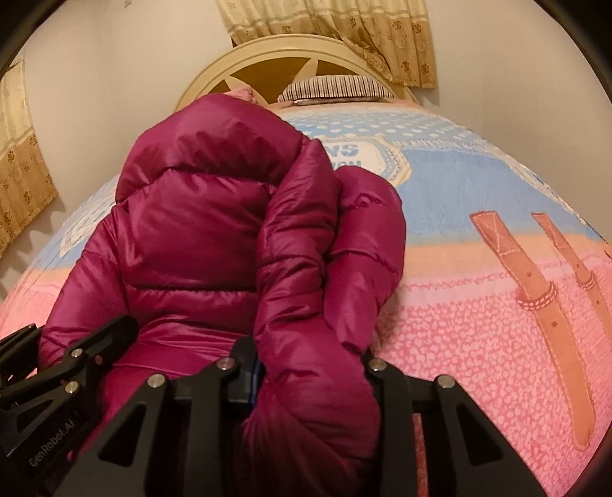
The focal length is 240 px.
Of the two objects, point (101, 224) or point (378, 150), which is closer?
point (101, 224)

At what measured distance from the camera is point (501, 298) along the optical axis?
132 millimetres

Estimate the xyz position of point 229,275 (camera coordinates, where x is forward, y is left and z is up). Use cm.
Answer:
(11.1, 3.4, -0.6)

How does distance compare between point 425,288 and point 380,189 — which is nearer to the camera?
point 380,189

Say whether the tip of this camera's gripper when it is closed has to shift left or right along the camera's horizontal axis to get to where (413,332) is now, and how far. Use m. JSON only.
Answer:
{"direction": "right", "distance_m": 0.073}

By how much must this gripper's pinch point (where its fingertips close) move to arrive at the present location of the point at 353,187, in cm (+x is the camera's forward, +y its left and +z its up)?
(0.0, -3.0, 8.0)

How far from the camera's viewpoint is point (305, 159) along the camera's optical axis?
0.11 metres

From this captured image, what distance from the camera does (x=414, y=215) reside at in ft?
0.74

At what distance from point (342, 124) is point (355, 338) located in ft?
2.19

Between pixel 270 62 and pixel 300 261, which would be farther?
pixel 270 62

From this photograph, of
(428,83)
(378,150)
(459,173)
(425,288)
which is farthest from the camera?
(428,83)

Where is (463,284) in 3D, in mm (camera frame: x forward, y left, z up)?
(153, -129, -17)

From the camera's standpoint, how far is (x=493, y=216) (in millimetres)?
204

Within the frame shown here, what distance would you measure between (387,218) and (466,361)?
4.03 inches

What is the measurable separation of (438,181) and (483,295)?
202 mm

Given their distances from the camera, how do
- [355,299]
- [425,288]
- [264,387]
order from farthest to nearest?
[425,288] > [355,299] > [264,387]

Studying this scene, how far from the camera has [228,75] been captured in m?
1.20

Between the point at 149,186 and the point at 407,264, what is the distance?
0.19 m

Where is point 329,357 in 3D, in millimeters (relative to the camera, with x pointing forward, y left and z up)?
(69, -9, -29)

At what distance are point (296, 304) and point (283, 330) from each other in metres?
0.01

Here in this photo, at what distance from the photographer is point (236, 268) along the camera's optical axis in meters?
0.11

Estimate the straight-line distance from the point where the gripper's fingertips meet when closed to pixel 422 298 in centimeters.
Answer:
9.2

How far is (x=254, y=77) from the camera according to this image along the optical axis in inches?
47.58

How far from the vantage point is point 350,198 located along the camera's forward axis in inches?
5.01

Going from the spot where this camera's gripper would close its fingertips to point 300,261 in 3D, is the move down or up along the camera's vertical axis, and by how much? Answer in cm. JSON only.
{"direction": "up", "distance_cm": 3.7}

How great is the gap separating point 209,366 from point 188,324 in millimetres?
40

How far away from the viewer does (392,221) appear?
0.12 meters
